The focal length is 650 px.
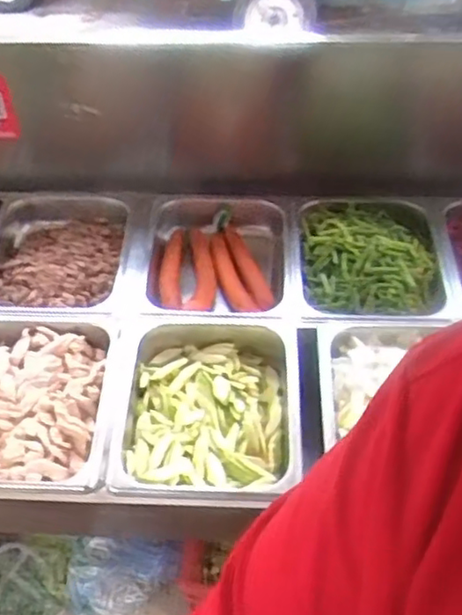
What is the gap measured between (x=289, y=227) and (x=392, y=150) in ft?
0.955

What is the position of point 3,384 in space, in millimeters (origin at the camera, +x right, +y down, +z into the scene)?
(-358, 122, 994)

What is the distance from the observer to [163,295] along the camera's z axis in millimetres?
1154

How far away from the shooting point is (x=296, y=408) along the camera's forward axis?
97.9 centimetres

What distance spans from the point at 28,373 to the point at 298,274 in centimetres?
48.5

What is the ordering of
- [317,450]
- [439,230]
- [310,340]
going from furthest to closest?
[439,230], [310,340], [317,450]

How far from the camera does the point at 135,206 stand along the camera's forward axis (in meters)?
1.292

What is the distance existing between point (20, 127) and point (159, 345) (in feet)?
1.766

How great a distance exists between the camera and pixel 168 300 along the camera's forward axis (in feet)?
3.774

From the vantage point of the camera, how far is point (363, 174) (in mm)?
1464

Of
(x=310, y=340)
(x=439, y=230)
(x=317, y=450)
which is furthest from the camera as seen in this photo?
(x=439, y=230)

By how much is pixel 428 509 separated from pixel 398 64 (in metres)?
1.126

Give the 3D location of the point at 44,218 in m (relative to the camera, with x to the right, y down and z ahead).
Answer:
(-0.379, -0.176, 1.338)

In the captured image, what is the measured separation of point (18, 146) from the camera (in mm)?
1335

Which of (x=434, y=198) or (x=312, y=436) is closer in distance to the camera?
(x=312, y=436)

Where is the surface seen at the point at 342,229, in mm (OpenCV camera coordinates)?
(199, -135, 1204)

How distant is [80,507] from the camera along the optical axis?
2.854 feet

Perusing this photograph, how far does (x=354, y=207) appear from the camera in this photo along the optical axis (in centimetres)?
126.8

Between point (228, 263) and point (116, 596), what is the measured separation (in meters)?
0.746

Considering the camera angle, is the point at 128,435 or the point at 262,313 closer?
the point at 128,435

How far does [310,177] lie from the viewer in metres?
1.468

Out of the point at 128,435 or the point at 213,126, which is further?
the point at 213,126

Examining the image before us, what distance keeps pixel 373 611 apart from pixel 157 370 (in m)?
0.833
